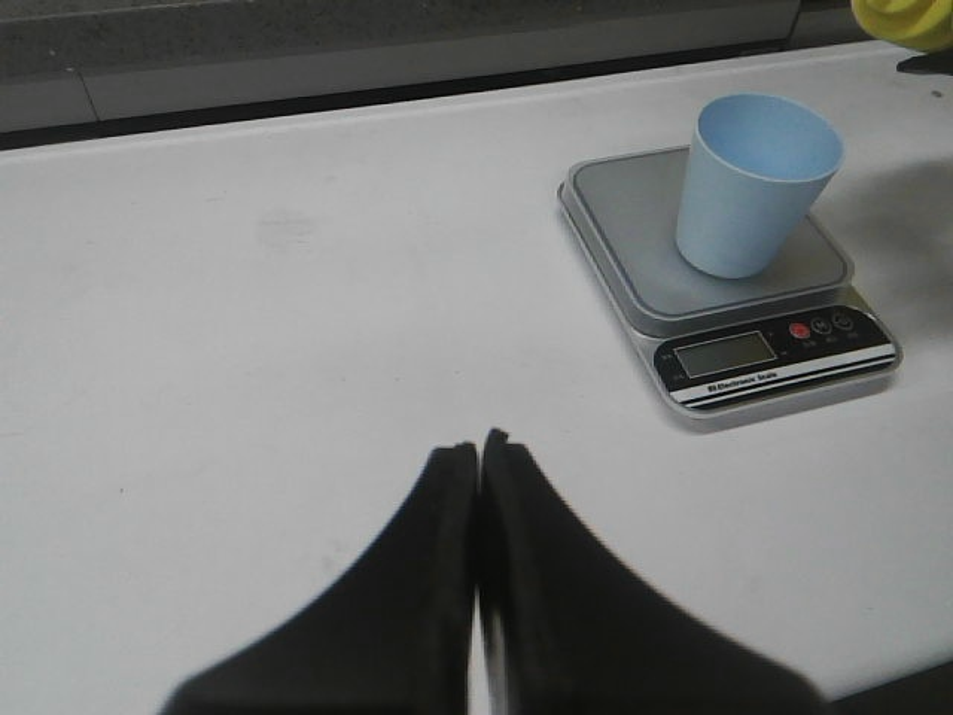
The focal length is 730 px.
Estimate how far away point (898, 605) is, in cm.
34.6
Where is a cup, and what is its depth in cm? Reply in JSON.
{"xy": [752, 186], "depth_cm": 36.6}
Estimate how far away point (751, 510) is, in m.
0.375
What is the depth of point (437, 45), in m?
0.579
